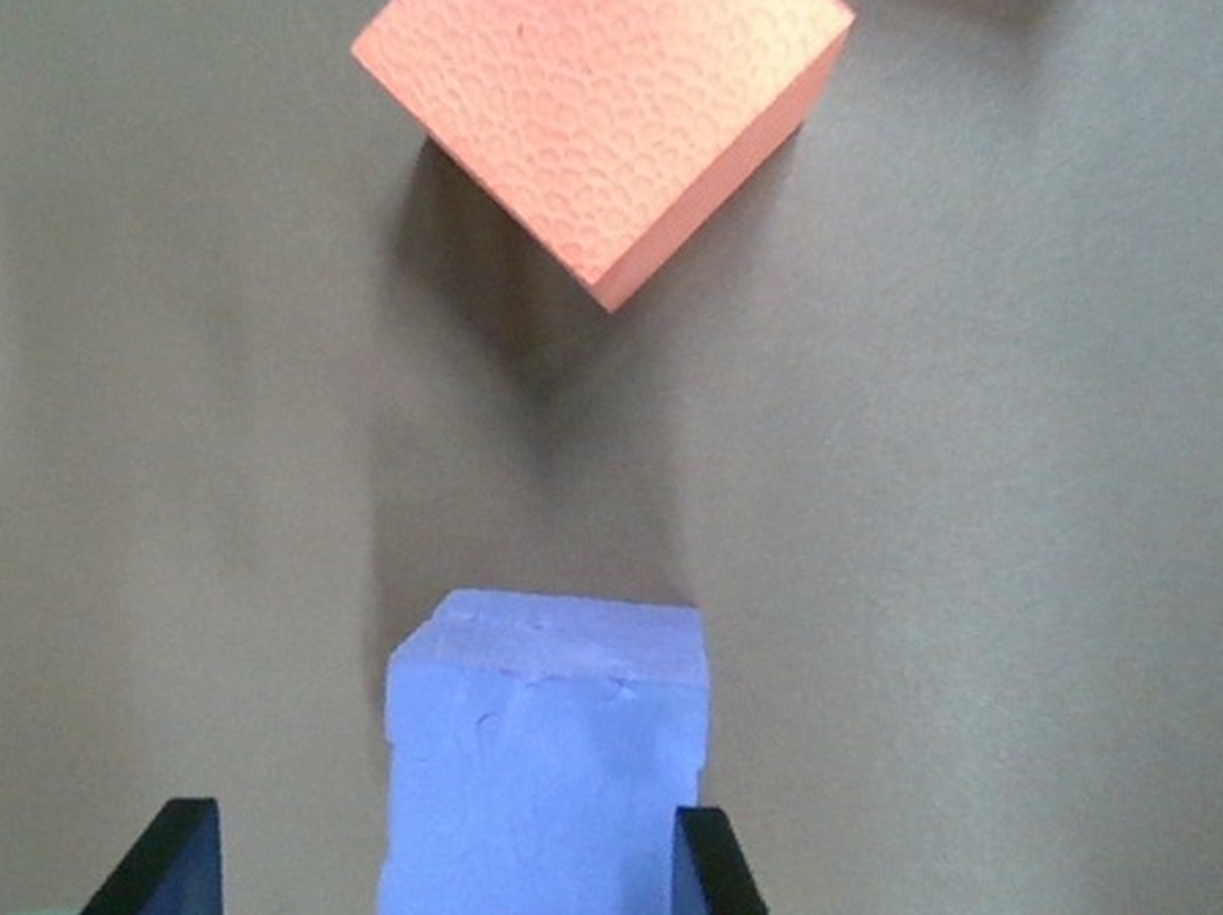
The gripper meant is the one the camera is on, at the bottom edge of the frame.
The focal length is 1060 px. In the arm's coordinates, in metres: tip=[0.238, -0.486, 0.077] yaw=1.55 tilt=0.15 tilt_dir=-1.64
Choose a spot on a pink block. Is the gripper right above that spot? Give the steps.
Pink block: at (608, 42)
Where the gripper would land: (471, 827)
Error right in the image ≈ 0.025 m
Error up in the image ≈ 0.134 m
Image right, in the arm's axes = (cos(yaw), sin(yaw)) = (cos(1.55), sin(1.55)) = (0.021, 1.000)
Image up, in the arm's axes = (-sin(yaw), cos(yaw)) = (-1.000, 0.021)
Move = error right * image right + error up * image up = 0.025 * (0.021, 1.000) + 0.134 * (-1.000, 0.021) = (-0.133, 0.028) m
Target = tip + move = (0.238, -0.486) + (-0.133, 0.028) = (0.105, -0.458) m
Distance to move = sqrt((-0.133)^2 + 0.028^2) = 0.136 m
Lined up (within 0.02 m)? 0.136 >= 0.02, so no
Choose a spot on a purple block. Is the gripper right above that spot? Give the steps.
Purple block: at (548, 717)
Where the gripper would land: (471, 827)
Error right in the image ≈ 0.014 m
Error up in the image ≈ 0.020 m
Image right, in the arm's axes = (cos(yaw), sin(yaw)) = (cos(1.55), sin(1.55)) = (0.021, 1.000)
Image up, in the arm's axes = (-sin(yaw), cos(yaw)) = (-1.000, 0.021)
Move = error right * image right + error up * image up = 0.014 * (0.021, 1.000) + 0.020 * (-1.000, 0.021) = (-0.020, 0.014) m
Target = tip + move = (0.238, -0.486) + (-0.020, 0.014) = (0.218, -0.472) m
Distance to move = sqrt((-0.020)^2 + 0.014^2) = 0.024 m
Lined up (within 0.02 m)? 0.024 >= 0.02, so no
